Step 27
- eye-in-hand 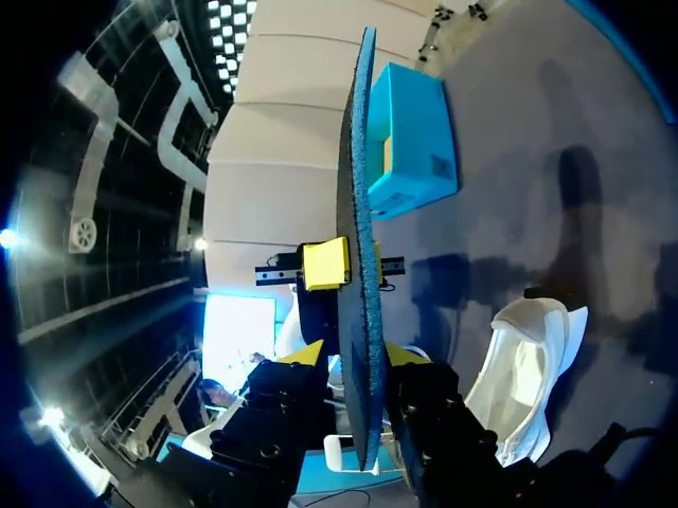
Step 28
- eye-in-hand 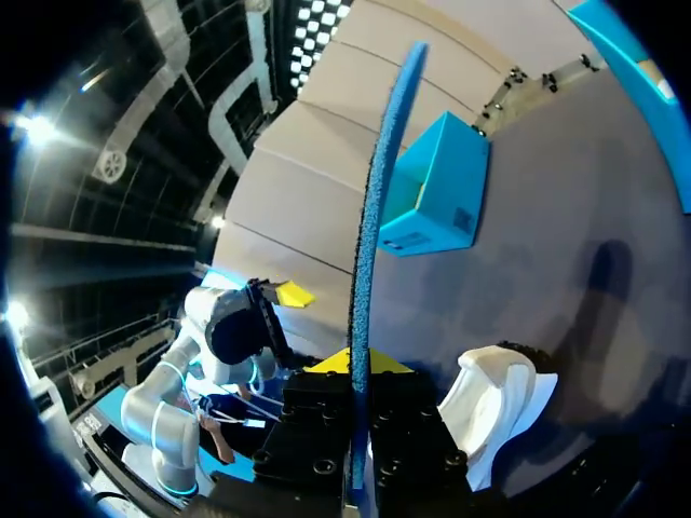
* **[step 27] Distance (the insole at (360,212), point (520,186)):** 290mm
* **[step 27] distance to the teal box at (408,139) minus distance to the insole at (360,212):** 260mm
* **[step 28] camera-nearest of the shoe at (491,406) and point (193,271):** The shoe at (491,406)
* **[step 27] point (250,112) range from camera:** 1625mm
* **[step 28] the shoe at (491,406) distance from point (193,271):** 5921mm
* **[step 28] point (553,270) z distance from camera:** 220mm
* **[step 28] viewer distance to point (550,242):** 236mm
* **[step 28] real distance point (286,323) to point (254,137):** 4693mm
